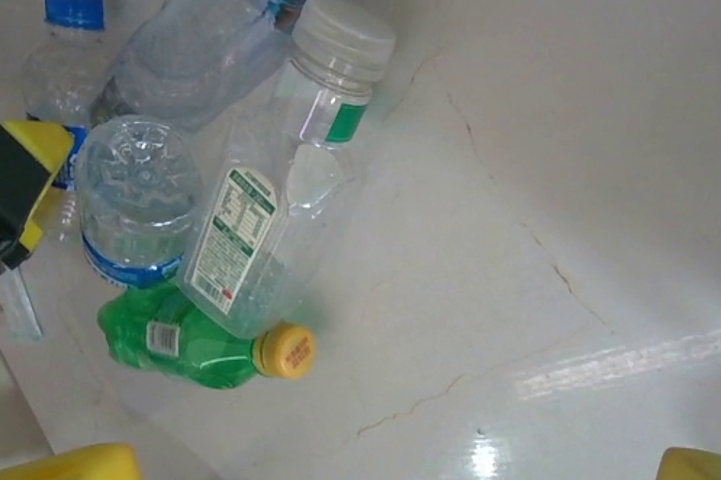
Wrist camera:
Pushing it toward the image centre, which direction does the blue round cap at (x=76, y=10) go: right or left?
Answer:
right
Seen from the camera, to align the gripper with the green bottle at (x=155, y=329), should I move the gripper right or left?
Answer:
left
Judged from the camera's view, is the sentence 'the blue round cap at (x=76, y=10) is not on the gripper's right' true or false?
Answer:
true
